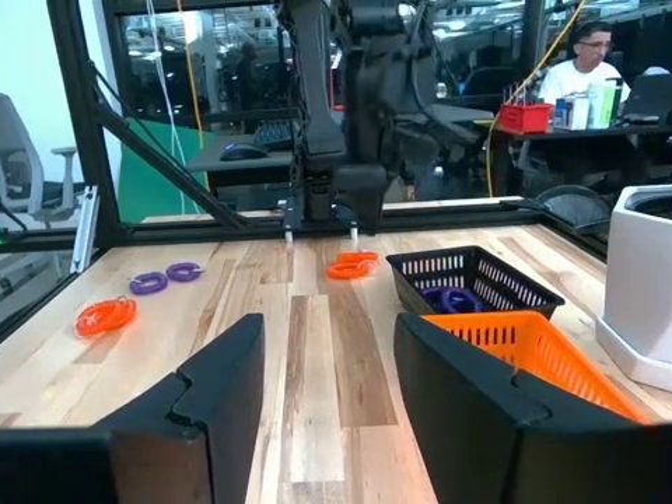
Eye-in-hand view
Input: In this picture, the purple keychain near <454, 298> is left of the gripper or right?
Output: Right, as far as I can tell.
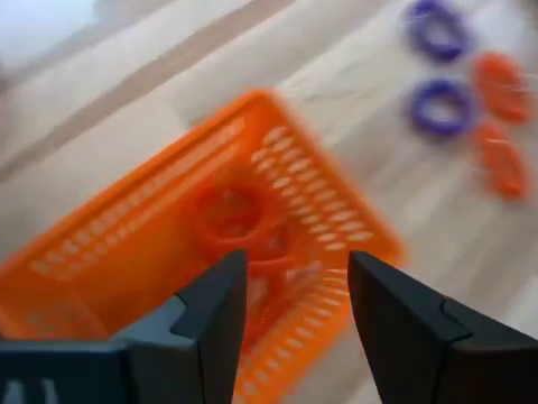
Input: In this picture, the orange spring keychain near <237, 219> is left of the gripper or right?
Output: Left, as far as I can tell.
